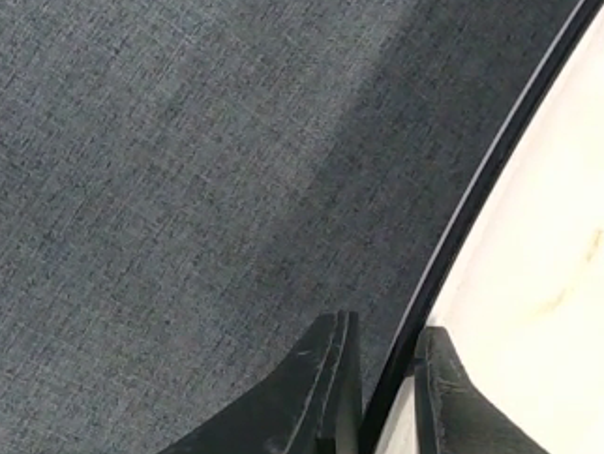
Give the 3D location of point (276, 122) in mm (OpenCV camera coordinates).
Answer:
(-7, -32, 230)

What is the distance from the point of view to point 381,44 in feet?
0.79

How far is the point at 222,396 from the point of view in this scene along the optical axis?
23.7 centimetres

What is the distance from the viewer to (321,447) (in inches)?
3.54

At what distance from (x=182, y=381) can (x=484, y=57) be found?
150 mm

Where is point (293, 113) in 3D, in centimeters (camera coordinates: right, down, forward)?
(-0.2, -3.5, 23.2)

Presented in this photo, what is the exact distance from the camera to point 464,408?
9.3cm

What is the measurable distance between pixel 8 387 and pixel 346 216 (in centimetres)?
11.1

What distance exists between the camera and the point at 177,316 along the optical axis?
0.747 feet

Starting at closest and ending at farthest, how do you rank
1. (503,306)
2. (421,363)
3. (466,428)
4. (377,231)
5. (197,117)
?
(466,428) → (421,363) → (503,306) → (197,117) → (377,231)

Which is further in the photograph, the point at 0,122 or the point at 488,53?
the point at 488,53

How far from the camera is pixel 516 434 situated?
0.08 meters

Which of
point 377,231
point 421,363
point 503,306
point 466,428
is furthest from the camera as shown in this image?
point 377,231

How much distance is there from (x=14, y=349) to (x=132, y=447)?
46 millimetres

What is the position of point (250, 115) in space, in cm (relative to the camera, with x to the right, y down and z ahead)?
(-1.5, -3.3, 22.7)

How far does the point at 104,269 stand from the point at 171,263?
1.9cm

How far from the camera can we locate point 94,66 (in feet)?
0.68

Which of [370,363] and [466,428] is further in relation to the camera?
[370,363]

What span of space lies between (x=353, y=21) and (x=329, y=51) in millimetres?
13

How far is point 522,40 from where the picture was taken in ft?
0.85

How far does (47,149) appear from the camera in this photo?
0.21 m

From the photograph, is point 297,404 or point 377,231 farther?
point 377,231

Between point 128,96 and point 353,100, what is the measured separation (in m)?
0.07
